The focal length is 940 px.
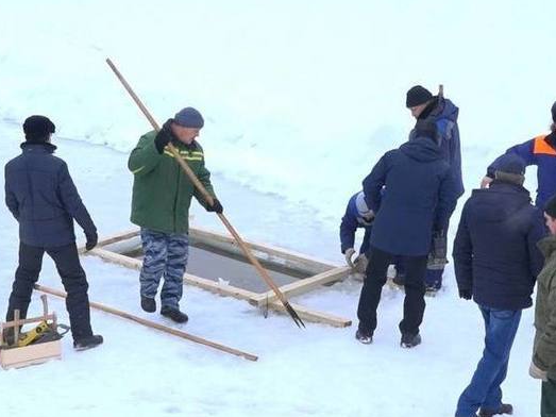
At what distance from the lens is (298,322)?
7.28 m

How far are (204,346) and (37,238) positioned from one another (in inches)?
56.3

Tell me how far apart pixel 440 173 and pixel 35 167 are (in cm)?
281

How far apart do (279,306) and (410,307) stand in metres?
1.17

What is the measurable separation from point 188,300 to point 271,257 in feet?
5.05

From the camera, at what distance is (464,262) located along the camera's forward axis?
5481 mm

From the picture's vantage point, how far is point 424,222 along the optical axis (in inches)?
264

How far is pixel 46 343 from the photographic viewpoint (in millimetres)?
6254

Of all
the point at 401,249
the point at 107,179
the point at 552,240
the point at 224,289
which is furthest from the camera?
the point at 107,179

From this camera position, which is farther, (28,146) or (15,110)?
(15,110)

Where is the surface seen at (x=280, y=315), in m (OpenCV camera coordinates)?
(0.02, 0.86, 7.52)

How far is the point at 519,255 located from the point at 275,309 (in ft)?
8.97

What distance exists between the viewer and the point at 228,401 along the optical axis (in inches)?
230

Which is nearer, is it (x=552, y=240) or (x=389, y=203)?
(x=552, y=240)

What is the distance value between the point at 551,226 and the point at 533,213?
61 centimetres

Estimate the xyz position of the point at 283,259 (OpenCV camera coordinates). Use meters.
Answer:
(0.05, 0.49, 9.04)

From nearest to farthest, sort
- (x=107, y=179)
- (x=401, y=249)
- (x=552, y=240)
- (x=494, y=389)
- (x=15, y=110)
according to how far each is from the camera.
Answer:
(x=552, y=240)
(x=494, y=389)
(x=401, y=249)
(x=107, y=179)
(x=15, y=110)

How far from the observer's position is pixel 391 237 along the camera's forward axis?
264 inches

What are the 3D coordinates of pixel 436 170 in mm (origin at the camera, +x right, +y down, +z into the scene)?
(1114, -265, 6640)

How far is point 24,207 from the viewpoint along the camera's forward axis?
20.8 feet

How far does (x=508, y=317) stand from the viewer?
5348mm

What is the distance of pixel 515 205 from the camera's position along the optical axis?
5201mm

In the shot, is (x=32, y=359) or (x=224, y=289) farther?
(x=224, y=289)
